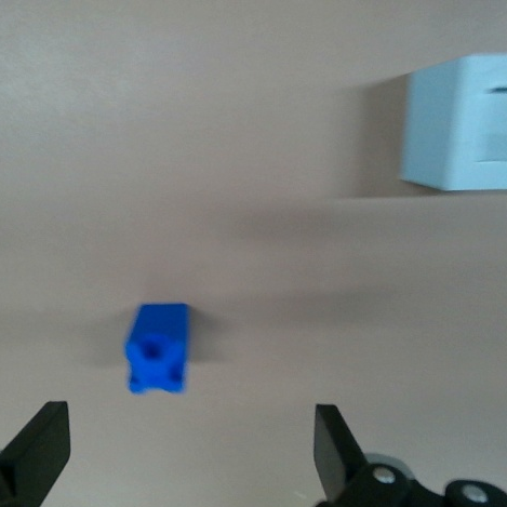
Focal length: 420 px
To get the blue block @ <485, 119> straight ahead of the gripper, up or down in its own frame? Move up.
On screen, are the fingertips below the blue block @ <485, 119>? Yes.
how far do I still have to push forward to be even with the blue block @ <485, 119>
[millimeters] Still 161 millimeters.
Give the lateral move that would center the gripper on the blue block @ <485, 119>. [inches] Estimate: 7.7 inches right.
